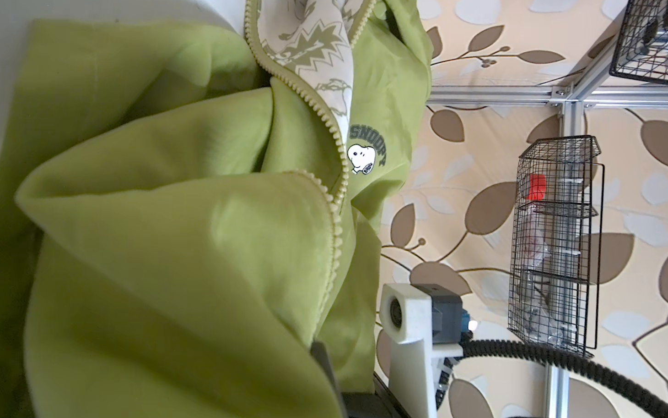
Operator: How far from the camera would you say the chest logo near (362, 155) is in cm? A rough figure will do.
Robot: approx. 29 centimetres
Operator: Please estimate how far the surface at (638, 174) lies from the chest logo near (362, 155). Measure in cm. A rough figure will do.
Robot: approx. 75 centimetres
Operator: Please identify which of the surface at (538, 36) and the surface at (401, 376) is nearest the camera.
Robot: the surface at (401, 376)
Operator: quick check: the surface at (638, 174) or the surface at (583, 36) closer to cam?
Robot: the surface at (583, 36)
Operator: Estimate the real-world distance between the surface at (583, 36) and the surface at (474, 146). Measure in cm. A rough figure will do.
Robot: approx. 28 centimetres
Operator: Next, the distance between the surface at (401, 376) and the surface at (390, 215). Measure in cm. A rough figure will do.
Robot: approx. 61 centimetres
